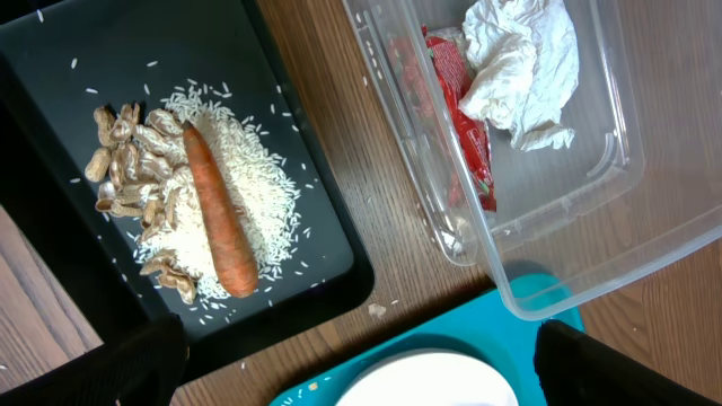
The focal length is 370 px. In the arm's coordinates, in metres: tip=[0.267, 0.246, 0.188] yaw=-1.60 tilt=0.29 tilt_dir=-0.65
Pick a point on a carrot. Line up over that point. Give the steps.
Carrot: at (231, 253)
Going straight down, the gripper lands at: (319, 193)
Offset right in the picture ≈ -0.062 m
Offset up in the picture ≈ -0.037 m
Picture right, in the arm's axes = (cos(yaw), sin(yaw)) = (cos(-1.60), sin(-1.60)) = (-0.029, -1.000)
Picture up, in the arm's axes = (-sin(yaw), cos(yaw)) = (1.000, -0.029)
Move = offset right · picture right + offset up · picture up = -0.062 · (-0.029, -1.000) + (-0.037) · (1.000, -0.029) = (-0.035, 0.063) m
Goal = tip + move = (0.267, 0.246) + (-0.035, 0.063) = (0.232, 0.309) m
Length of the move = √((-0.035)² + 0.063²) = 0.072 m
Already lined up (within 0.02 m)? 0.072 ≥ 0.02, so no
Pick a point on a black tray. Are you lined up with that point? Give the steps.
Black tray: at (219, 50)
Going straight down, the gripper lands at: (319, 193)
Offset right in the picture ≈ -0.065 m
Offset up in the picture ≈ 0.100 m
Picture right, in the arm's axes = (cos(yaw), sin(yaw)) = (cos(-1.60), sin(-1.60)) = (-0.029, -1.000)
Picture up, in the arm's axes = (-sin(yaw), cos(yaw)) = (1.000, -0.029)
Move = offset right · picture right + offset up · picture up = -0.065 · (-0.029, -1.000) + 0.100 · (1.000, -0.029) = (0.102, 0.062) m
Goal = tip + move = (0.267, 0.246) + (0.102, 0.062) = (0.369, 0.308) m
Length of the move = √(0.102² + 0.062²) = 0.119 m
Lined up (within 0.02 m)? 0.119 ≥ 0.02, so no
